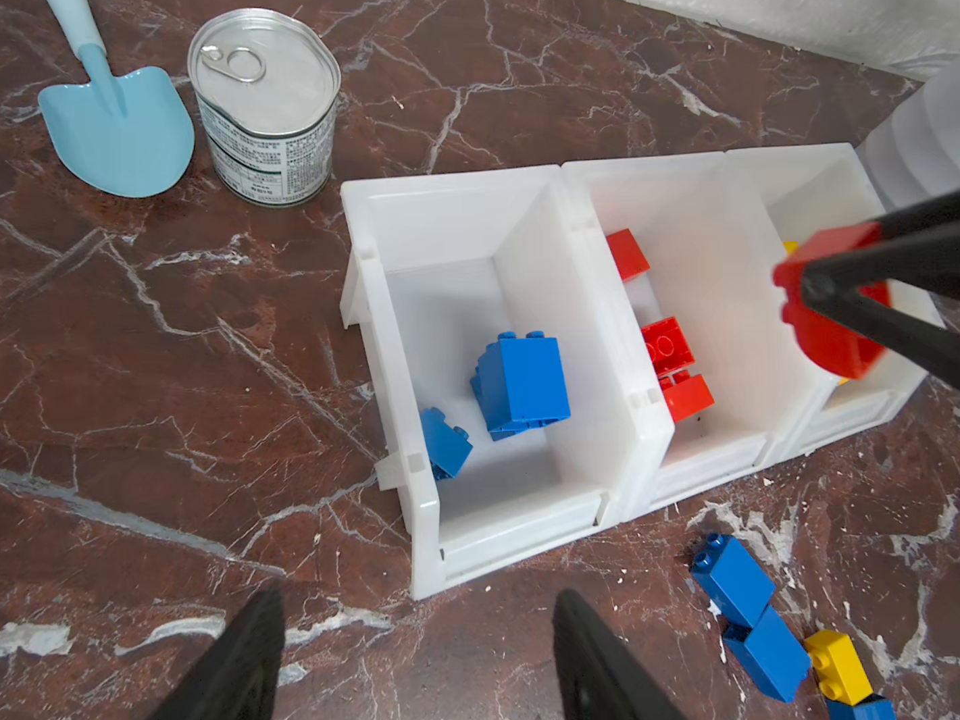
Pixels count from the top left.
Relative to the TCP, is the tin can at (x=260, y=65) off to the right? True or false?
false
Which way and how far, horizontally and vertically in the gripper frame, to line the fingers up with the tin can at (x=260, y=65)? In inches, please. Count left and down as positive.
(3.2, -4.3)
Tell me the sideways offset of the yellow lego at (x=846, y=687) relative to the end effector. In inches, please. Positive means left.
-10.2
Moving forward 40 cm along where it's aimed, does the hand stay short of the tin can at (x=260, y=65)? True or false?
false
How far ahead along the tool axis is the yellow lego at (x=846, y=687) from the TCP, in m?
0.097
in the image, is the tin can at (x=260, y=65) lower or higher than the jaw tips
higher
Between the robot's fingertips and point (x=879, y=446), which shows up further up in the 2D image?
point (x=879, y=446)
